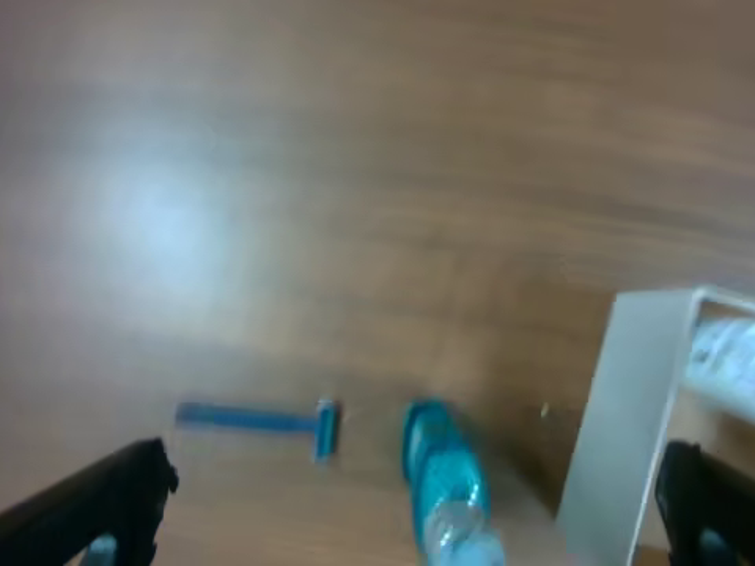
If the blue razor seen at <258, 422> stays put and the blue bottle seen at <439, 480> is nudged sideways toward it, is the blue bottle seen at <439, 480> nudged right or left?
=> Left
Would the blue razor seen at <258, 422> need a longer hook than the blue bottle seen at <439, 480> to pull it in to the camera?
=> Yes
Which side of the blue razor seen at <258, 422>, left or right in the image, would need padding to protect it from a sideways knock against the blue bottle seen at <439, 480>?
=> Right
